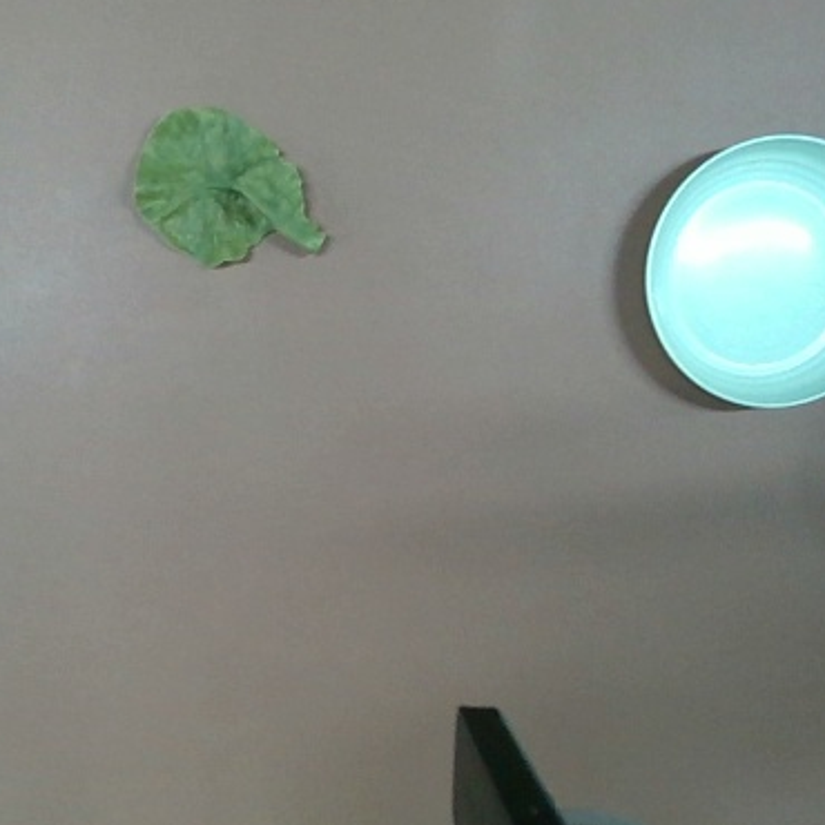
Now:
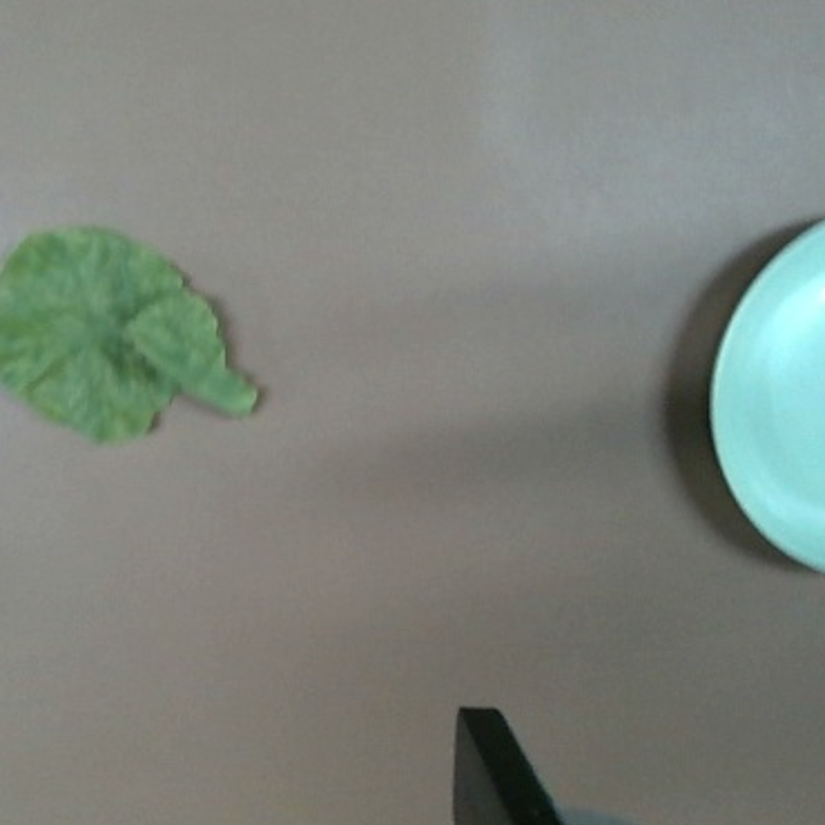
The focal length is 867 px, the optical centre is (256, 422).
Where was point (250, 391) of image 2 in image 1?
[320, 235]
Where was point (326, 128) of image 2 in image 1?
[388, 55]
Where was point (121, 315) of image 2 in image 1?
[233, 173]
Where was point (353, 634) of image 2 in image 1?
[377, 426]
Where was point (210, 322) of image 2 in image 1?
[296, 182]
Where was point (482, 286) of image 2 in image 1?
[489, 177]
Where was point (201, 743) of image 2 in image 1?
[259, 501]
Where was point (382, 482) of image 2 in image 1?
[407, 314]
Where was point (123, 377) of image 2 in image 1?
[229, 219]
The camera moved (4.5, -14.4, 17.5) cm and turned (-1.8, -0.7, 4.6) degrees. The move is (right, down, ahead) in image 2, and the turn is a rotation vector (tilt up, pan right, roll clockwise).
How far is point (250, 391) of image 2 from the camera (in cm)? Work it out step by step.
In image 1: (320, 235)
Lens distortion: small
With the camera's turn undone = (320, 235) rotated by (1.8, 0.7, -4.6) degrees = (315, 201)
Disparity in y = 201 - 391 = -190 px
Pixels from centre = 201 - 422 = -221 px
Depth = (focal length * move down - pixels from centre * move ahead) / disparity = (867 * (-14.4) - (-221) * 17.5) / (-190) = (-12484.8 - (-3867.5)) / (-190) = -8617.3 / (-190) = 45.4 cm
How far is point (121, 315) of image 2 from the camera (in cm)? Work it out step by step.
In image 1: (233, 173)
Lens distortion: small
With the camera's turn undone = (233, 173) rotated by (1.8, 0.7, -4.6) degrees = (222, 146)
Disparity in y = 146 - 315 = -169 px
Pixels from centre = 146 - 422 = -276 px
Depth = (focal length * move down - pixels from centre * move ahead) / disparity = (867 * (-14.4) - (-276) * 17.5) / (-169) = (-12484.8 - (-4830)) / (-169) = -7654.8 / (-169) = 45.3 cm
